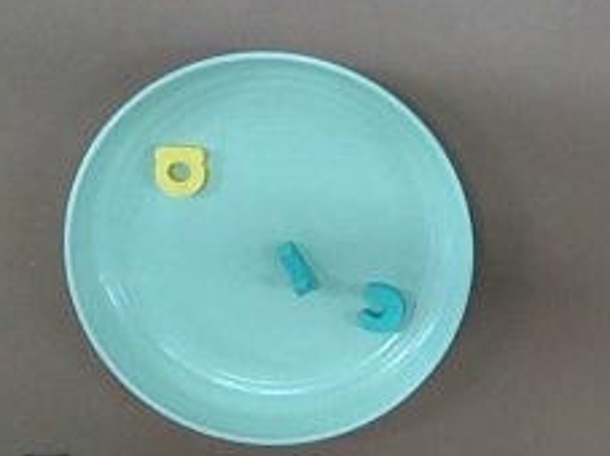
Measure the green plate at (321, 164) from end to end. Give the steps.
Physical span ~ 19.6 cm
Opposite edges: (65, 249), (471, 249)
Span in pixels = 471 - 65 = 406 px
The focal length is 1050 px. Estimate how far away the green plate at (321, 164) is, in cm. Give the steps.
Distance = focal length * physical span / span in pixels = 1050 * 19.6 / 406 = 50.7 cm
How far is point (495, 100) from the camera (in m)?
0.520
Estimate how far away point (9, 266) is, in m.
0.530
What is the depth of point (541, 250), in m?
0.532
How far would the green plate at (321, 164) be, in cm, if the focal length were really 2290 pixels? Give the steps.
Distance = focal length * physical span / span in pixels = 2290 * 19.6 / 406 = 110.6 cm
